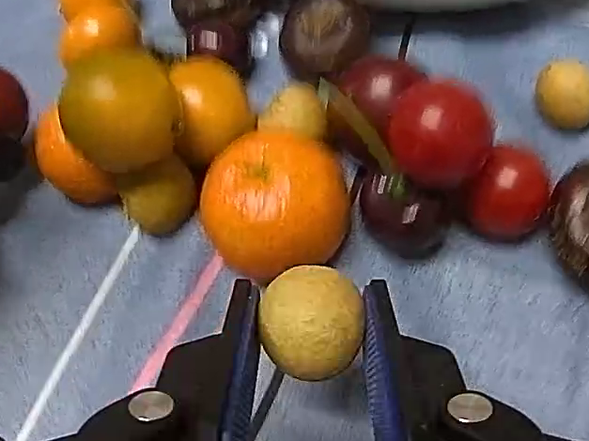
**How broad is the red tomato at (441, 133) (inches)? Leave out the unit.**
1.1

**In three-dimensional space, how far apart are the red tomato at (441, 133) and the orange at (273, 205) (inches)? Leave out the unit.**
2.0

